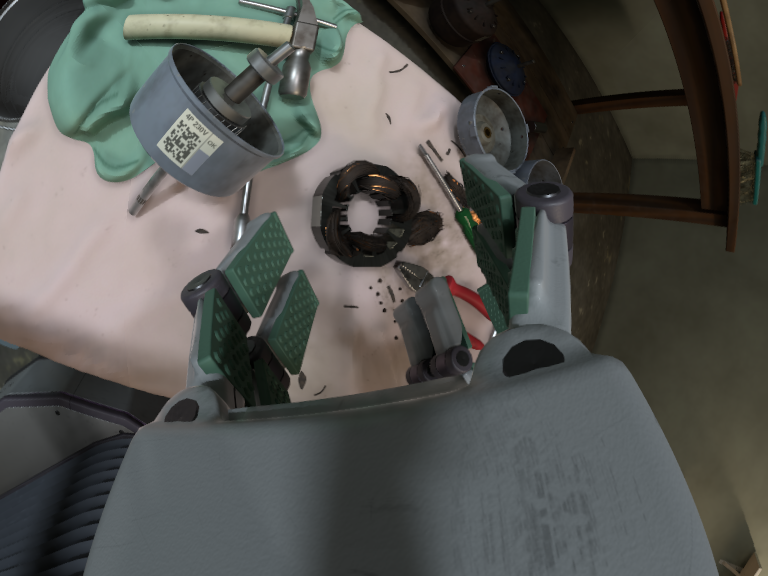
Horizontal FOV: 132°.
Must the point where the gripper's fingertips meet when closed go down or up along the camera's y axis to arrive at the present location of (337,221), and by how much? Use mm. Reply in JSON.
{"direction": "up", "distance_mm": 39}

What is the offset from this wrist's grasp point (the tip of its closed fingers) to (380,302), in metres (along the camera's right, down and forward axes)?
(-0.002, 0.029, 0.210)

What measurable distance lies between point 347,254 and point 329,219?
0.033m

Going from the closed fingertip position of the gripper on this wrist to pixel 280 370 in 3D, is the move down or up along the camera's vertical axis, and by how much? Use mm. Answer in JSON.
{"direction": "down", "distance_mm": 44}

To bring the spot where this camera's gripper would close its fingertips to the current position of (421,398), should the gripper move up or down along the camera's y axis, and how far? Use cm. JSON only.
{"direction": "down", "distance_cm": 2.7}

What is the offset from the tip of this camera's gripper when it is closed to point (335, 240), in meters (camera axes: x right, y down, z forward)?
(-0.037, -0.024, 0.132)

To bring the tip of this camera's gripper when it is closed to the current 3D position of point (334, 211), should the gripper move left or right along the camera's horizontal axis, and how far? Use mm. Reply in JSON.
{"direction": "left", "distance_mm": 39}

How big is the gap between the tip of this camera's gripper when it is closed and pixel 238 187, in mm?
121

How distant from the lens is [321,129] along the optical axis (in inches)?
10.76

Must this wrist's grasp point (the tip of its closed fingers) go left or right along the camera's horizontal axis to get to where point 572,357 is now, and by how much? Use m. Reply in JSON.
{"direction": "right", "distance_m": 0.025}

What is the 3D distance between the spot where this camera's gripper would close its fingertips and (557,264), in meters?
0.078

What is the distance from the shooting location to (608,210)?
815mm

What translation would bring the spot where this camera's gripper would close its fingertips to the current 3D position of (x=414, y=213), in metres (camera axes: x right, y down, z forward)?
(0.029, -0.055, 0.172)

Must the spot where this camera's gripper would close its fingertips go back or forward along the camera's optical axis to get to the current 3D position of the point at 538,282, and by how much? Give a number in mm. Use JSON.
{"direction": "back", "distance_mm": 76}

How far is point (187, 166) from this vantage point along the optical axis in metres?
0.148

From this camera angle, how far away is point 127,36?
0.150 m

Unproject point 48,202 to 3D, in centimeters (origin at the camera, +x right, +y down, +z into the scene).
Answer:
(-26.1, -6.6, 15.7)

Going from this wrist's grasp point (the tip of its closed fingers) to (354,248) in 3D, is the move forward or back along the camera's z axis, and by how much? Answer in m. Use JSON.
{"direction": "forward", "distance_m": 0.144}
